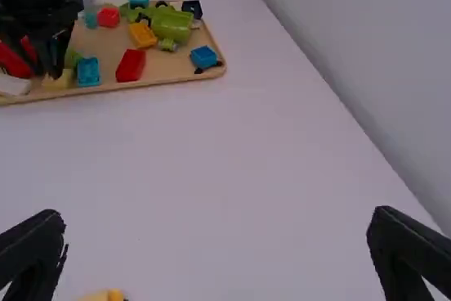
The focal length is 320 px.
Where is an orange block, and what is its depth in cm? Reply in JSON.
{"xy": [142, 34], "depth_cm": 57.0}
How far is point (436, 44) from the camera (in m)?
0.39
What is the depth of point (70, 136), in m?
0.42
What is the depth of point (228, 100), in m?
0.50
